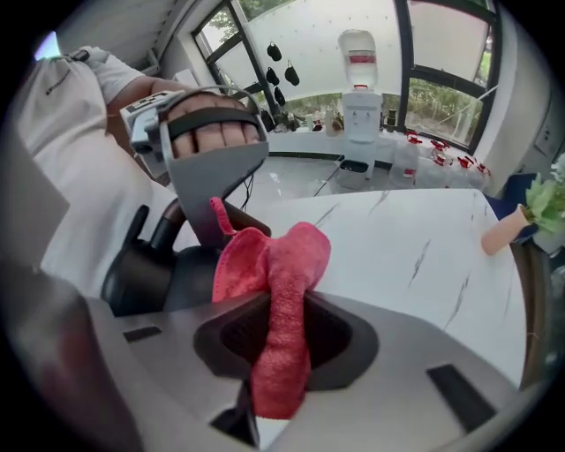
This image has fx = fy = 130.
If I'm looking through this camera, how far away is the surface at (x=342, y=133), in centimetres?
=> 123.3 centimetres.
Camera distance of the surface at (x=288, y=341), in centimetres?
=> 7.7 centimetres.
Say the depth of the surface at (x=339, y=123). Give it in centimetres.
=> 117.1 centimetres.
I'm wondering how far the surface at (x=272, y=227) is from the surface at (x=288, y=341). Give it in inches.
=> 10.4 inches.
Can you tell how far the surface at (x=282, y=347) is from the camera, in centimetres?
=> 7.4 centimetres.
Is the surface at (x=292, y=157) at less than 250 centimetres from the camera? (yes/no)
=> Yes.
